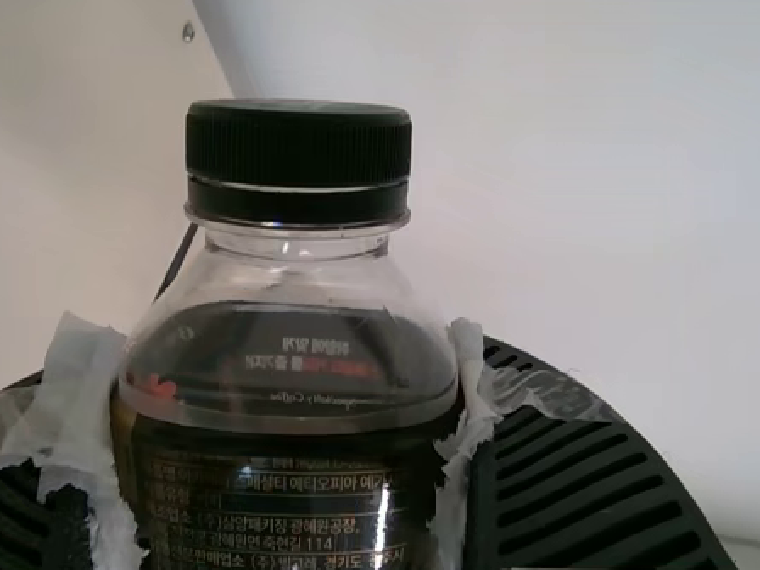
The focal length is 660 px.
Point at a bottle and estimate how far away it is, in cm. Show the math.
Location: (287, 385)
Edge pixels: (112, 426), (453, 426)
Size in the image = 453 − 112 = 341 px
Physical size ≈ 5.1 cm
Depth = focal length × physical size ÷ size in the image = 660 × 5.1 ÷ 341 = 9.9 cm
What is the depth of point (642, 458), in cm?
9.2
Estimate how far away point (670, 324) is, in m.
0.75
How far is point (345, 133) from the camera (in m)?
0.10
